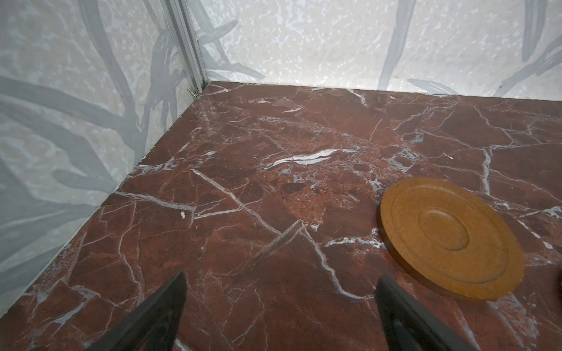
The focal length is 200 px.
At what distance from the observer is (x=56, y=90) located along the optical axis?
223mm

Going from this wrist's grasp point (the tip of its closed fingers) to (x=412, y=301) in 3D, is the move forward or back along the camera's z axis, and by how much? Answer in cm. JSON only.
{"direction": "back", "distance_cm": 2.1}

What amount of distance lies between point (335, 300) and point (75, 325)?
20.0 cm

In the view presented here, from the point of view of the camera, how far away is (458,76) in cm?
36.0

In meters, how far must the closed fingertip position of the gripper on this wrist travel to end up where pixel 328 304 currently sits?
0.082

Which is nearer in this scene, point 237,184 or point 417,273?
point 417,273

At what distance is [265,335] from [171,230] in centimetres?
12.7

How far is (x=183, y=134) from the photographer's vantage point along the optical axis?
300 mm

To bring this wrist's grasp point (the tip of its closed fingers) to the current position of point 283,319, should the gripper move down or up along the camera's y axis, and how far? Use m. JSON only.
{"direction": "down", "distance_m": 0.051}

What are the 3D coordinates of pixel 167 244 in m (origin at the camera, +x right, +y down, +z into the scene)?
(-0.108, 0.062, 0.189)

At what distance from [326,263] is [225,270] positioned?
88 millimetres

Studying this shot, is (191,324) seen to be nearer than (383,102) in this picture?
Yes

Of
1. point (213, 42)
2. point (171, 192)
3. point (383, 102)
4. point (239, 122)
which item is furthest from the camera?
point (213, 42)

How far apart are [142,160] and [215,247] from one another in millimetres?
170

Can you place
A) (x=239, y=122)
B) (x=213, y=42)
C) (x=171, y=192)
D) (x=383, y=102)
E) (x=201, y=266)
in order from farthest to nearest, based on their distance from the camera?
(x=213, y=42)
(x=383, y=102)
(x=239, y=122)
(x=171, y=192)
(x=201, y=266)

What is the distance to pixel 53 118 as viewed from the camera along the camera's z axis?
22.3 cm

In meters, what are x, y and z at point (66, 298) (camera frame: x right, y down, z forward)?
(-0.176, 0.095, 0.163)

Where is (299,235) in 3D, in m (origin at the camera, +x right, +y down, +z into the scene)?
(0.018, 0.055, 0.190)

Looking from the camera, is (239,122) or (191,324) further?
(239,122)

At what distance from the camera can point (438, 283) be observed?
0.150 meters

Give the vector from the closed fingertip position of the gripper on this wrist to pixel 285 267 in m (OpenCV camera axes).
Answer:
(0.006, 0.024, 0.077)

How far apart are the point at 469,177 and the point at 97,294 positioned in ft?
1.270

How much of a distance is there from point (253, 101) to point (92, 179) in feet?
0.846

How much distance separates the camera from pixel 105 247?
7.44 inches

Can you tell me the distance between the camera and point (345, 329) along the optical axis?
0.467 ft

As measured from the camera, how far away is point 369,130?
0.288 m

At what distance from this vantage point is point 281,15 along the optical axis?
0.348m
